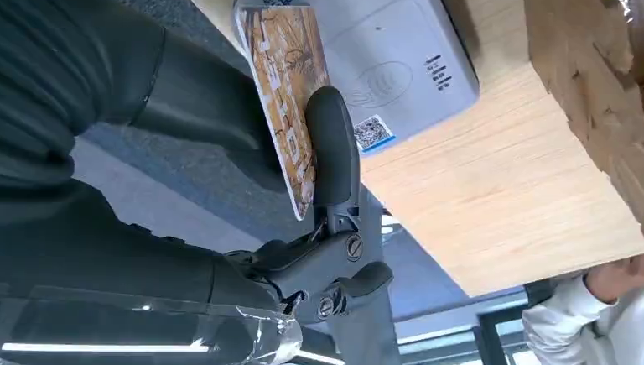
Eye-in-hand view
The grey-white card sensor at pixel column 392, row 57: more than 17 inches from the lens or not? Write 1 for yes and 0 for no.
0
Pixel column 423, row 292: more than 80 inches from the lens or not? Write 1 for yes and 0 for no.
1
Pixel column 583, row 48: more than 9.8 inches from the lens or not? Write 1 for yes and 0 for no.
0
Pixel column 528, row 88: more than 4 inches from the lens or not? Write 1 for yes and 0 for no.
1
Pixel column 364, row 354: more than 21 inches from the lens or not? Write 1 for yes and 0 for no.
1
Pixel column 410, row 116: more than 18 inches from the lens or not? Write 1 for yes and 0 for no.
0
